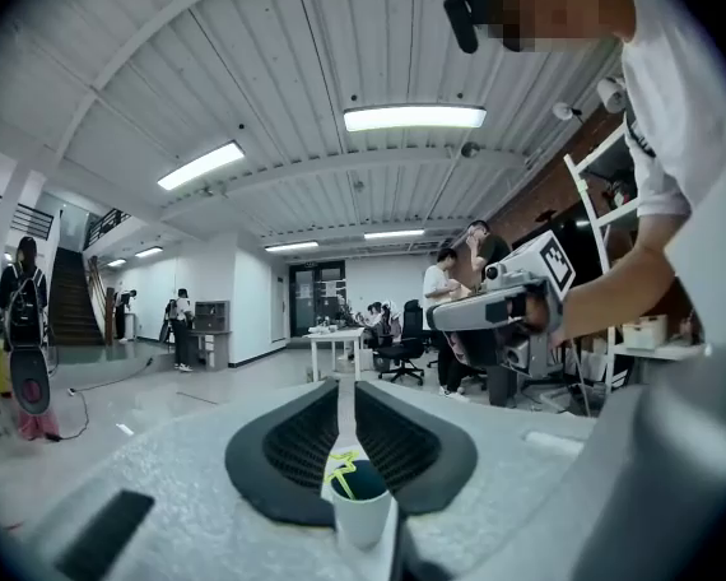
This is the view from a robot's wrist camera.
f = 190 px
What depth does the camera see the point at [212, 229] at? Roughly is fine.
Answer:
134in
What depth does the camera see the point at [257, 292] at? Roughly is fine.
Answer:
162in
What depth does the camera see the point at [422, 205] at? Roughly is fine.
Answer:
139in
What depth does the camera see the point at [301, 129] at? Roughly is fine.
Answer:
65in
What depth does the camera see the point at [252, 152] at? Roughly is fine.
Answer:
72in
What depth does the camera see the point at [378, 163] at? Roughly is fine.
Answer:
83in
